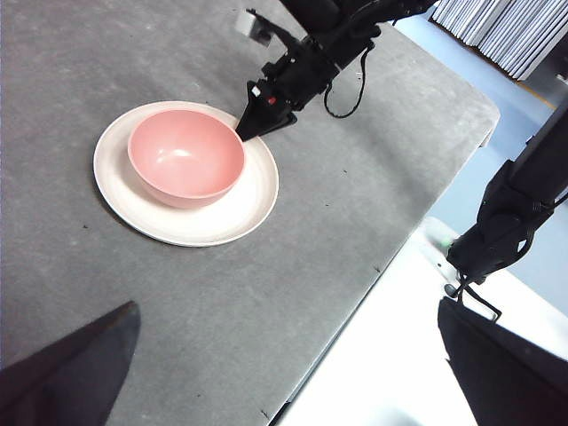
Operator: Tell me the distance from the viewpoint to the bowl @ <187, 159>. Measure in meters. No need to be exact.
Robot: About 0.48 meters
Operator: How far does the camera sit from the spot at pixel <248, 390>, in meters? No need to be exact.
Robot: About 0.36 meters
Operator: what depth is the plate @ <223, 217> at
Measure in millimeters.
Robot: About 455 millimeters
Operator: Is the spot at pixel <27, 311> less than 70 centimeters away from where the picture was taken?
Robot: Yes
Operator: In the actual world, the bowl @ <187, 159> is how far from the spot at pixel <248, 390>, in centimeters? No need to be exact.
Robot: About 27 centimeters
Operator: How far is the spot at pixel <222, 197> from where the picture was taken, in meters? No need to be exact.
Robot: About 0.45 meters
